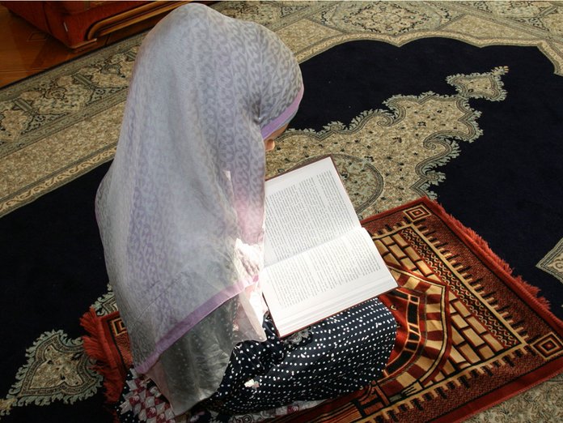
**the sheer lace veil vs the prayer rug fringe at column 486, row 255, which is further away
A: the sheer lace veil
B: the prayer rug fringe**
B

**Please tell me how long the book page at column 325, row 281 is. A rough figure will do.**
0.2 metres

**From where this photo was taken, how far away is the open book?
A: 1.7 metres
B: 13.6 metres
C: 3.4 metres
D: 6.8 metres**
A

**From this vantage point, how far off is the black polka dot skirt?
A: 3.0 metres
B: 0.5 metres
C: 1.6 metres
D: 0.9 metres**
C

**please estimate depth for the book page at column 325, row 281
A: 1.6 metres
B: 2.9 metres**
A

